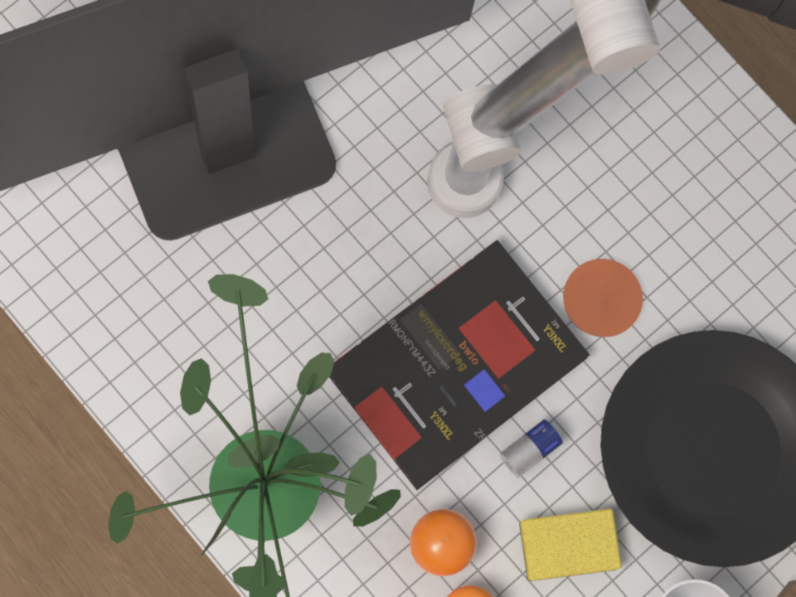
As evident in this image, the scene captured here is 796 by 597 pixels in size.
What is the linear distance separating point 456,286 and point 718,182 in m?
0.325

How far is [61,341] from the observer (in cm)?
179.2

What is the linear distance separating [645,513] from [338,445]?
33.5 centimetres

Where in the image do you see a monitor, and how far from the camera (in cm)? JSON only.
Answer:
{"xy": [200, 76], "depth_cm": 157.2}

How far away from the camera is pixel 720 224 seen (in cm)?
186.1

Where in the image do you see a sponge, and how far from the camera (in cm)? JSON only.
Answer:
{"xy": [570, 545], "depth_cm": 174.9}

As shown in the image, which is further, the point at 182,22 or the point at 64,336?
the point at 64,336

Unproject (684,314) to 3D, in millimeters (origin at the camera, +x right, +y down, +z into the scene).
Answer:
(316, 18, 1836)

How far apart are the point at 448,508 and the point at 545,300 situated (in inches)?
9.80

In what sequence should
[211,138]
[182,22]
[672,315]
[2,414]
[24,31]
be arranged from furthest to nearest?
[2,414] → [672,315] → [211,138] → [182,22] → [24,31]

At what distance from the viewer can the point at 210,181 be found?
1830 millimetres

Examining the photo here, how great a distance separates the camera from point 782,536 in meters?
1.768

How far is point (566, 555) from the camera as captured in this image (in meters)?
1.747

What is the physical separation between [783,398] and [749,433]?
53 millimetres

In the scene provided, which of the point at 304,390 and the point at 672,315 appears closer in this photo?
the point at 304,390

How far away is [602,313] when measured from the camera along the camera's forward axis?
182.7cm

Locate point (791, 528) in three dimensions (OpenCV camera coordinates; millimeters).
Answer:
(419, 245, 1771)

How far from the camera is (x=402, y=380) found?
1.783m

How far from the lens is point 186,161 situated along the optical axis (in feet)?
6.014
